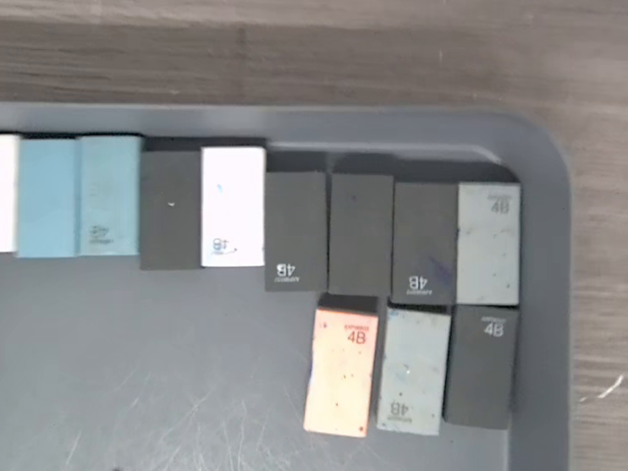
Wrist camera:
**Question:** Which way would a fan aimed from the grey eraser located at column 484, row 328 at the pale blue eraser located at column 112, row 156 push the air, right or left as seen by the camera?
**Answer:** left

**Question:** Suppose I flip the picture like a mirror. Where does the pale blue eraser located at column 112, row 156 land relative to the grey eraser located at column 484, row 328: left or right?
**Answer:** right

